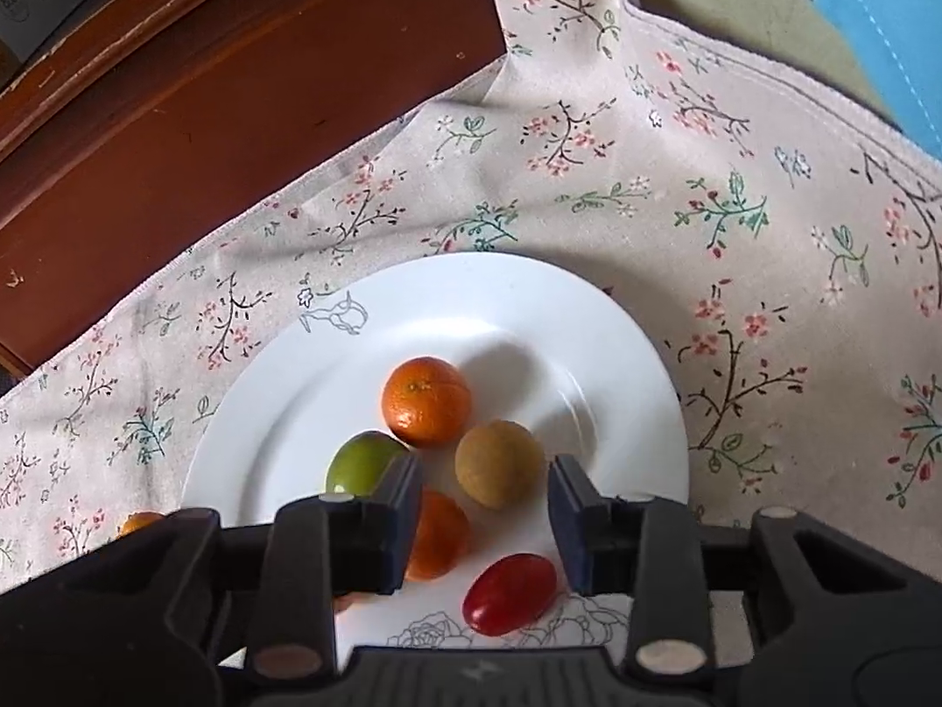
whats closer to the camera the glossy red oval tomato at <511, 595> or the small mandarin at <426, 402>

glossy red oval tomato

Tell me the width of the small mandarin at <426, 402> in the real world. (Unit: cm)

3.3

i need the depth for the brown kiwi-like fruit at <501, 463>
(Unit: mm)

197

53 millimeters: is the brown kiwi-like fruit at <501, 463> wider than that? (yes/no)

no

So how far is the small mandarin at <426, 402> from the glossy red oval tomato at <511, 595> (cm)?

7.4

